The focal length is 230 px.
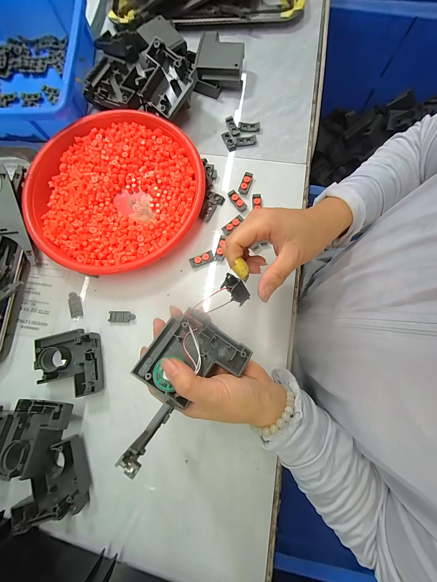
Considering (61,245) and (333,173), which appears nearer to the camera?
(61,245)

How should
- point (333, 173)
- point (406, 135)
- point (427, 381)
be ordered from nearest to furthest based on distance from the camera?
point (427, 381)
point (406, 135)
point (333, 173)

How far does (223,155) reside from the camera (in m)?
0.363

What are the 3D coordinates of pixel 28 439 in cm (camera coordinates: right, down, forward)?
(-22.6, 17.8, 27.6)

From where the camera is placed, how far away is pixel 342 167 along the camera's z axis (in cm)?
73.4

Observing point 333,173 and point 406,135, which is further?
point 333,173

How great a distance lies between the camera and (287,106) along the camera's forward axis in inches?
14.70

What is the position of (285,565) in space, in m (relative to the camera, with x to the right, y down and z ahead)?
(0.096, 0.391, 0.316)

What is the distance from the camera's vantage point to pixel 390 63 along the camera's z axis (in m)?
0.593

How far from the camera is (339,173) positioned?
74.0cm

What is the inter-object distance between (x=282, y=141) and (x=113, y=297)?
0.354 m

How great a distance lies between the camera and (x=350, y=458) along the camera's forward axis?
0.743ft

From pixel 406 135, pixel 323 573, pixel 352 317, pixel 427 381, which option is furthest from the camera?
pixel 323 573

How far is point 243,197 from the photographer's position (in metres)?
0.343

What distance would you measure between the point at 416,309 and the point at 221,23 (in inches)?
21.91

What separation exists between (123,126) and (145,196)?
0.120 metres

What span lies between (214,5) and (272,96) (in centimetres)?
18.7

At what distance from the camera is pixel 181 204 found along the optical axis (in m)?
0.334

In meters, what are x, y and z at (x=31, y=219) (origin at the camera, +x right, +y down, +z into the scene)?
(-0.262, -0.100, 0.328)

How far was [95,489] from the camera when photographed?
0.278 metres

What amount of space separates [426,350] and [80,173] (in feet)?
1.529

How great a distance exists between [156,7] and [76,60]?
17.0cm

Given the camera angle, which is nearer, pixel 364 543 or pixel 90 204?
pixel 364 543
